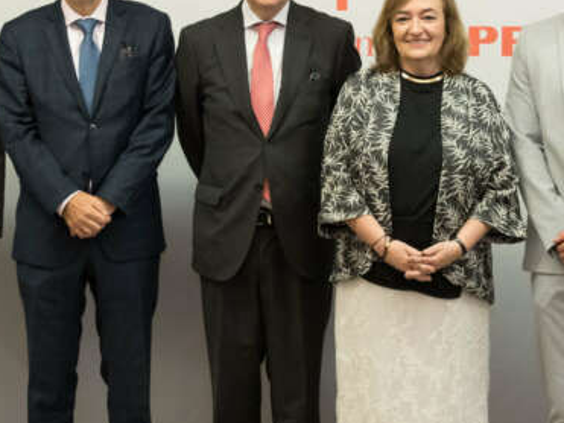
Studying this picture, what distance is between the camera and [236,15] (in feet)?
13.0

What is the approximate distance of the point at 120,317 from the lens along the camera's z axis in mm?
3929

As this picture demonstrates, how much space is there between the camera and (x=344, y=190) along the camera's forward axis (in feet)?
11.6

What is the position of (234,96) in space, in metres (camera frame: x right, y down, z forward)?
(-0.14, -0.34, 3.87)

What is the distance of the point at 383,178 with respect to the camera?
353 cm

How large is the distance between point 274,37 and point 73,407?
52.6 inches

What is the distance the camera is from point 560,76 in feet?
11.9

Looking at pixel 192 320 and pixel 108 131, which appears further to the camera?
pixel 192 320

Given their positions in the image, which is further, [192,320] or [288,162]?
[192,320]

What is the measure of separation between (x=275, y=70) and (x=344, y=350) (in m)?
0.87

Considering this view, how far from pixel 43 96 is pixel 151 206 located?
1.50 feet

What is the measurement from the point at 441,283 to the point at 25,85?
1379 millimetres

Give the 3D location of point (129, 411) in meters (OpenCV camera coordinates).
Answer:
(-0.46, 0.60, 3.94)

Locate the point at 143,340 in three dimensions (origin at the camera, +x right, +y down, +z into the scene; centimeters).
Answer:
(-42, 39, 397)

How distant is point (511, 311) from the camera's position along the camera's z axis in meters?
4.55

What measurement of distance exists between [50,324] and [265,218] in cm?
72

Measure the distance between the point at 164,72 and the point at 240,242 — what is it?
0.59 metres

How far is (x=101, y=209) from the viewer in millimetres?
3812

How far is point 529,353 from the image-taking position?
179 inches

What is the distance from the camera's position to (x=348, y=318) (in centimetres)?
364
